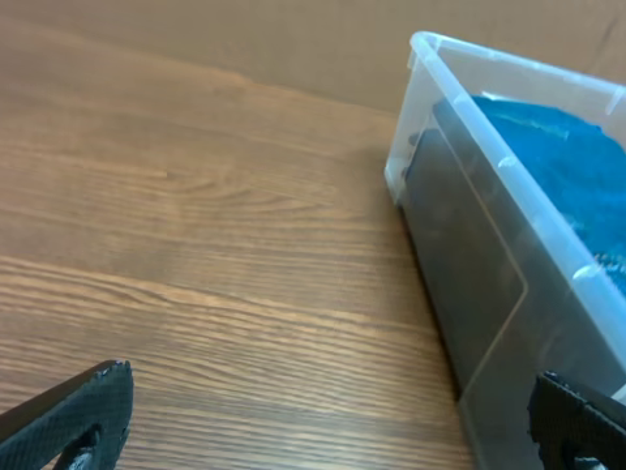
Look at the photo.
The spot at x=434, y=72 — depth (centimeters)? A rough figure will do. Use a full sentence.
The spot at x=434, y=72 has a depth from the camera of 32 centimeters.

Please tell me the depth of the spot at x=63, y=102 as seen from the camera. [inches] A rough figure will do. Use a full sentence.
The camera sees the spot at x=63, y=102 at a depth of 16 inches.

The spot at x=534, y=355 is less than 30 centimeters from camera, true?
yes

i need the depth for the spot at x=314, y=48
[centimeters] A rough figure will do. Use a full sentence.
The spot at x=314, y=48 appears at a camera distance of 54 centimeters.

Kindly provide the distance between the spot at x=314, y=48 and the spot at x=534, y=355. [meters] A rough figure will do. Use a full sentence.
Going straight from the spot at x=314, y=48 to the spot at x=534, y=355 covers 0.47 meters.

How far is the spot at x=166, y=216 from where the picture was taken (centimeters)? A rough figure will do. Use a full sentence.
The spot at x=166, y=216 appears at a camera distance of 32 centimeters.

